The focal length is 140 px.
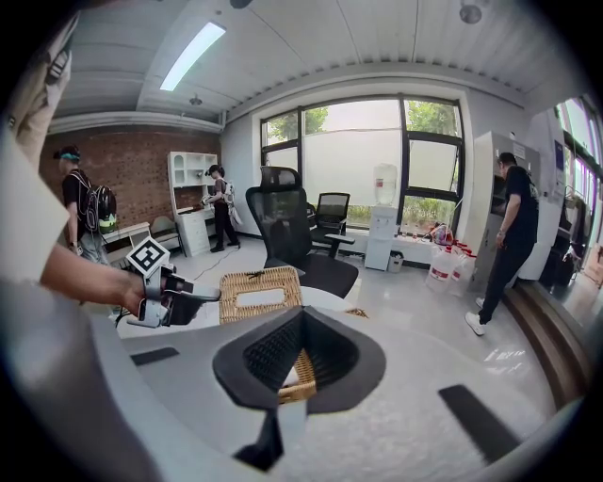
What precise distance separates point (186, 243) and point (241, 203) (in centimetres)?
144.4

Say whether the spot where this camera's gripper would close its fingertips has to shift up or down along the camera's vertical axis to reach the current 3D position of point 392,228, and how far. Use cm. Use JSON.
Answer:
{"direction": "up", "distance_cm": 16.9}

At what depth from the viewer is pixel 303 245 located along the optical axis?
112.2 centimetres

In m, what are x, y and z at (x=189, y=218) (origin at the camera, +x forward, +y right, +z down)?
(2.173, -2.043, -0.348)

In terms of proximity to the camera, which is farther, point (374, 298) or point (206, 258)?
point (206, 258)

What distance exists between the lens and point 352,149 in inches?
79.11

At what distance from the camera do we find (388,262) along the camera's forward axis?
66.43 inches

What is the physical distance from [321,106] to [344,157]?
1.042 meters

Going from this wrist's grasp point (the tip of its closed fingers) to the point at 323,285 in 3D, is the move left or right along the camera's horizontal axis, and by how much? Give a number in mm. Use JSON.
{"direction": "right", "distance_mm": 132}

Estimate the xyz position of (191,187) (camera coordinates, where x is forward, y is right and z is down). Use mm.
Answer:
(2542, -2412, -1093)

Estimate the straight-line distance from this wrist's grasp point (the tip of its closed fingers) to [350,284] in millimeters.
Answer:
853

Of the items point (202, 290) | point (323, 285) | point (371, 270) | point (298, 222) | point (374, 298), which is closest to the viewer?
point (202, 290)

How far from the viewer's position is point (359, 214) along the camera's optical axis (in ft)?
7.499

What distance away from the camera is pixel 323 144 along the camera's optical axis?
2.197 metres

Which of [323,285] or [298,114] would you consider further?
[298,114]

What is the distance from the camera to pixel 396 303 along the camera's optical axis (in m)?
1.218

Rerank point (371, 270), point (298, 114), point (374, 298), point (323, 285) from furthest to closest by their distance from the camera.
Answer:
point (298, 114) > point (371, 270) > point (374, 298) > point (323, 285)

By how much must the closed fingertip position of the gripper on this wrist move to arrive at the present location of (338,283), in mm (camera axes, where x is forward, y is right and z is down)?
(739, 229, 231)

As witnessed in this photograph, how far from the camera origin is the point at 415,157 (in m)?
1.586

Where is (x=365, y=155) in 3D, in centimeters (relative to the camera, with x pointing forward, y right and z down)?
(195.4, 97.6, -129.4)

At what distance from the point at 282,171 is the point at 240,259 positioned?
1.686 meters

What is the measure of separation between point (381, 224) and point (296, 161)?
192.4 cm

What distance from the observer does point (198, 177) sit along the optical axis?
2521 millimetres

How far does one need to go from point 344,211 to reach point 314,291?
161.5 centimetres

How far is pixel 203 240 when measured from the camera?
2476 mm

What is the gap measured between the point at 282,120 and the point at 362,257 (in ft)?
9.746

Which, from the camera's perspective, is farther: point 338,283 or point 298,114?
point 298,114
